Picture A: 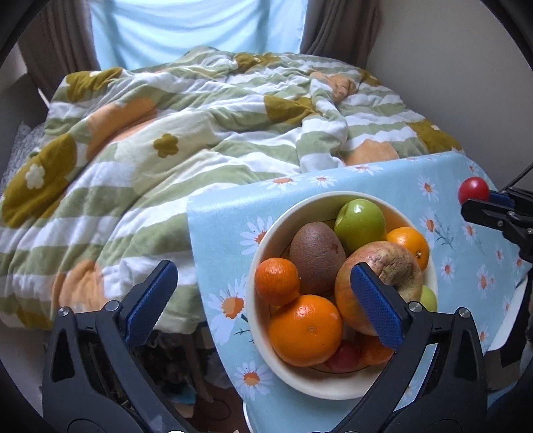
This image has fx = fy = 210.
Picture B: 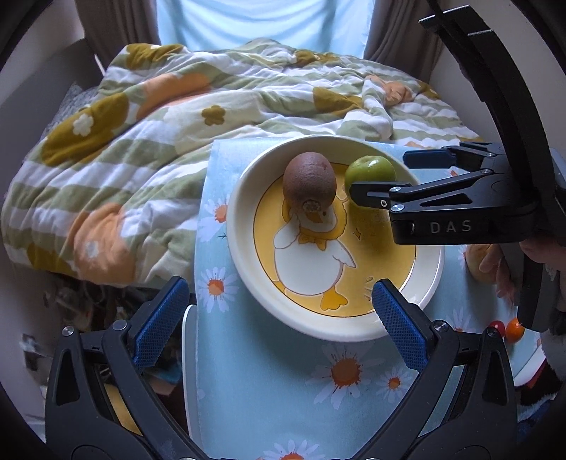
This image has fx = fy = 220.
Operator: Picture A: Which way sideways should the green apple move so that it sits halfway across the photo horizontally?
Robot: Left
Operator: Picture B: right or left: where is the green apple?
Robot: Right
